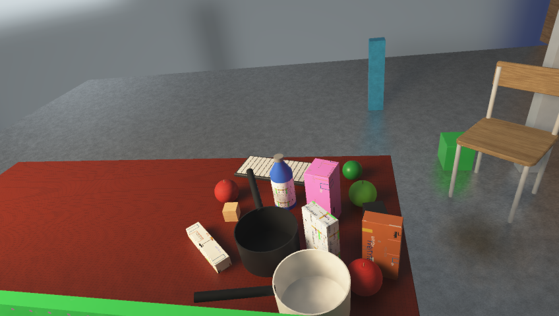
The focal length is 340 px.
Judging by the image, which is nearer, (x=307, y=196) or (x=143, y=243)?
(x=307, y=196)

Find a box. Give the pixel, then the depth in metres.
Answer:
(321, 229), 0.784 metres

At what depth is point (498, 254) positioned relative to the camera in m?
1.94

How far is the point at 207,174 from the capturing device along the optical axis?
131.4 centimetres

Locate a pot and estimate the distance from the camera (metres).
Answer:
(265, 235), 0.993 metres

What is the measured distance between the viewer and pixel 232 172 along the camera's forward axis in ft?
4.26

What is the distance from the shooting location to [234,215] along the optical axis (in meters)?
1.05

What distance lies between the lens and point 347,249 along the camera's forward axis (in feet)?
3.00

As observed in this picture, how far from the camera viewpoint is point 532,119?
2.30 meters

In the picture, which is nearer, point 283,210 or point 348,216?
point 283,210

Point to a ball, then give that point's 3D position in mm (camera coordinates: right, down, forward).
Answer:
[352,170], at (241, 40, 1123)

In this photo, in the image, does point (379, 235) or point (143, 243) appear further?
point (143, 243)

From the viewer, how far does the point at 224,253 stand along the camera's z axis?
911 mm

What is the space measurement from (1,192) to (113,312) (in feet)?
4.44

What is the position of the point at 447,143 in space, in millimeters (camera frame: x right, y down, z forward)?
(1266, -107, 2552)

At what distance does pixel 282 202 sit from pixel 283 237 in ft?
0.41

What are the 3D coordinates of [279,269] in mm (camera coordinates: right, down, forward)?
(-1, 258, 783)

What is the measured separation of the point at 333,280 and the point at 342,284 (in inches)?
1.37

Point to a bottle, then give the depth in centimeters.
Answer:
[283, 184], 101.8 centimeters

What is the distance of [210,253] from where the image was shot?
918 mm

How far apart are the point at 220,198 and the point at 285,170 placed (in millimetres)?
252
